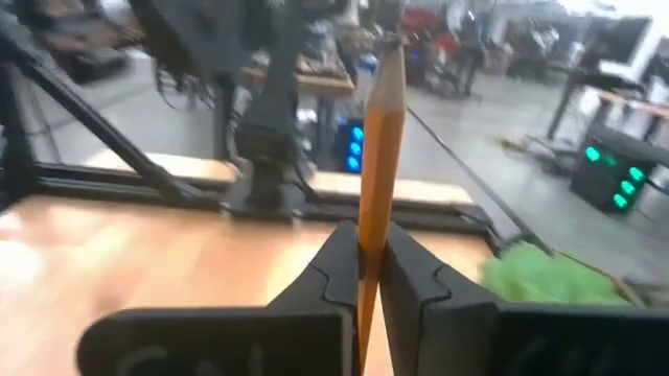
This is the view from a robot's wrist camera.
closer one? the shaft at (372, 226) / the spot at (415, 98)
The shaft at (372, 226)

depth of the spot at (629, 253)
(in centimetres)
228.5cm

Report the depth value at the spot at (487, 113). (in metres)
4.581m

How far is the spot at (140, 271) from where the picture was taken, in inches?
15.6in

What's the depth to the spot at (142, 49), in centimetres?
20.5cm

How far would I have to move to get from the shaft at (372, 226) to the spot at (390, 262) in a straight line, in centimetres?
1.0cm

